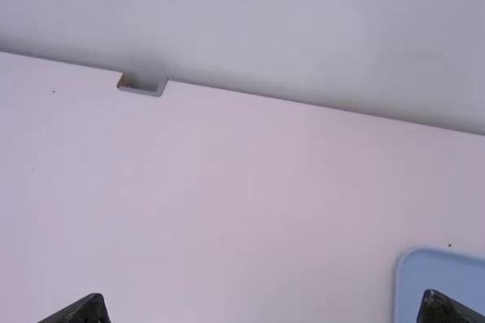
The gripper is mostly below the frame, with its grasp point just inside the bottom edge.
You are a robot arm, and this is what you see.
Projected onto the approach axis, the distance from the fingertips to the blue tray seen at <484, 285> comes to 18.7 cm.
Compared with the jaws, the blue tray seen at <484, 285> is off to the right.
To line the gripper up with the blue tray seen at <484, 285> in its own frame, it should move 23.2 cm to the right and 15.9 cm down.
